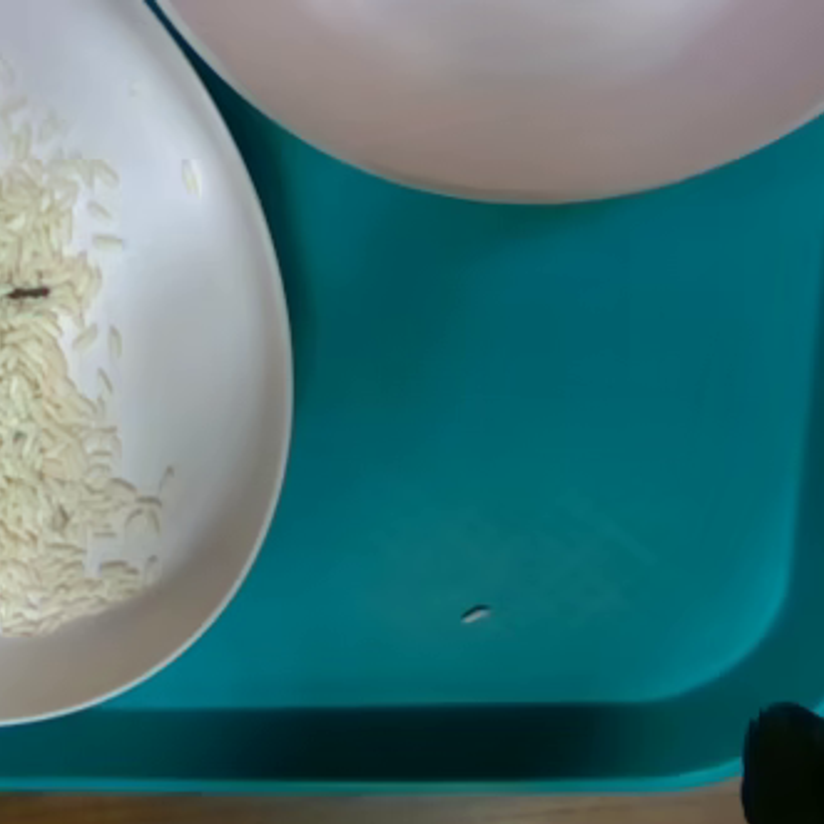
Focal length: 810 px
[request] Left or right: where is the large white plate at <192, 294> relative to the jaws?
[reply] left
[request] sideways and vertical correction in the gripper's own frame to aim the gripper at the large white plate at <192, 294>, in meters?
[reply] 0.033 m left and 0.029 m up
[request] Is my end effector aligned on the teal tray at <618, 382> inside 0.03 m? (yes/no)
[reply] no
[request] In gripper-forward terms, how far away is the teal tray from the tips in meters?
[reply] approx. 0.083 m
